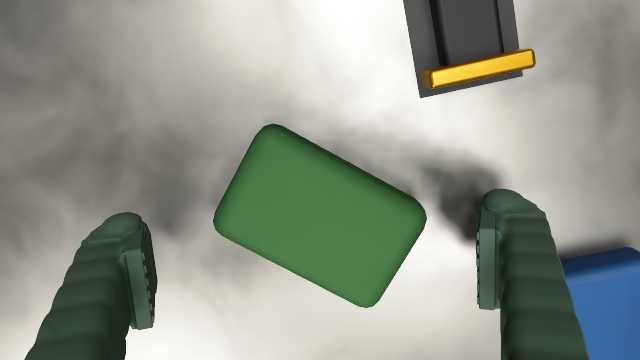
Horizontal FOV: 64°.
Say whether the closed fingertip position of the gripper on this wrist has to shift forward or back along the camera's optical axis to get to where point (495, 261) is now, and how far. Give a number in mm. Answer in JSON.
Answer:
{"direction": "back", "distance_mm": 43}

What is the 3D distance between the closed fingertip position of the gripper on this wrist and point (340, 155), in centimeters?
4.3

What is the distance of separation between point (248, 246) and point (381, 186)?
64 millimetres

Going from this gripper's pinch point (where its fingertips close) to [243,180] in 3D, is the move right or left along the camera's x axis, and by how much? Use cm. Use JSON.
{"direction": "left", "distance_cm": 3.0}

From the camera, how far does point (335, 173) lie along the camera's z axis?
0.218 metres

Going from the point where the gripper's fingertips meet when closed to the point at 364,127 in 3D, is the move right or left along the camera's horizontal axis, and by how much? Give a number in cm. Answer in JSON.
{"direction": "right", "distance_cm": 2.3}

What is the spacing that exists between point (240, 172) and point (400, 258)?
3.11 inches

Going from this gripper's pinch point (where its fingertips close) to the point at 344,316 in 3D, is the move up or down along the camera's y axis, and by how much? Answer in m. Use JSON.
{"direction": "down", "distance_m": 0.040}

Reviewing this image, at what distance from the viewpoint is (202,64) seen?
233 mm

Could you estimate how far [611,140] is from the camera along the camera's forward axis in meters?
0.239

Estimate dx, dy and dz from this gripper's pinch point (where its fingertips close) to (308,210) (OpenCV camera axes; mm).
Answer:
(-2, -15, -11)

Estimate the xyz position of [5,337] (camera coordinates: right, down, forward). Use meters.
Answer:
(-0.161, 0.080, 0.264)

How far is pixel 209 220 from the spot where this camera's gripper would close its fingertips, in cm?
5.4

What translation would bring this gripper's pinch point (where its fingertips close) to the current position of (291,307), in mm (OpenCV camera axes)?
(-12, 35, 27)

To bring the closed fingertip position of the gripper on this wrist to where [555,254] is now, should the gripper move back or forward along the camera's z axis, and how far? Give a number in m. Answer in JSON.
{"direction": "back", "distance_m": 0.066}

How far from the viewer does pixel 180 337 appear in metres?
0.263

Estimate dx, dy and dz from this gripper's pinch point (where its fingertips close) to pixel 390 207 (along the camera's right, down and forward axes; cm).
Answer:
(3.3, -1.7, -1.1)

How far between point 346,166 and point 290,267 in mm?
51

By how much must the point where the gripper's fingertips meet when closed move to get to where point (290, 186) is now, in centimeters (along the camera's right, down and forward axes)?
(-1.0, -2.6, -1.3)

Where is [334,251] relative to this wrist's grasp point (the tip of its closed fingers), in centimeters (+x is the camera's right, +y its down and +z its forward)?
(0.9, 0.3, -0.7)
